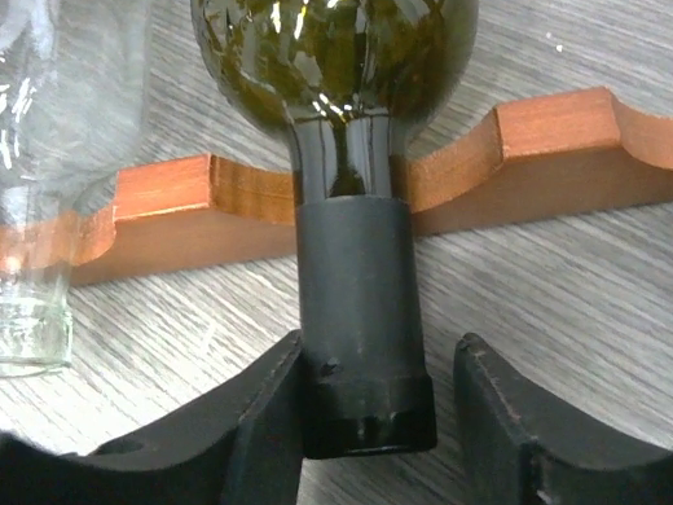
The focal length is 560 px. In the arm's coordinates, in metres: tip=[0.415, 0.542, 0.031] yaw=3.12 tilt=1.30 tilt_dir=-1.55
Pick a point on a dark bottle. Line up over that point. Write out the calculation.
Dark bottle: at (335, 38)
Where the gripper would land: (380, 345)
Error right in the picture ≈ 0.000 m
Error up in the picture ≈ 0.054 m
Picture right, in the arm's axes = (cos(yaw), sin(yaw)) = (cos(3.12), sin(3.12)) = (-1.000, 0.022)
Picture up, in the arm's axes = (-sin(yaw), cos(yaw)) = (-0.022, -1.000)
Move = error right × picture right + error up × picture up = 0.000 × (-1.000, 0.022) + 0.054 × (-0.022, -1.000) = (-0.001, -0.054) m
New position = tip + move = (0.415, 0.542) + (-0.001, -0.054) = (0.414, 0.488) m
Distance to move = √((-0.001)² + (-0.054)²) = 0.054 m
Lined up before the move (within 0.02 m)? 0.054 ≥ 0.02, so no
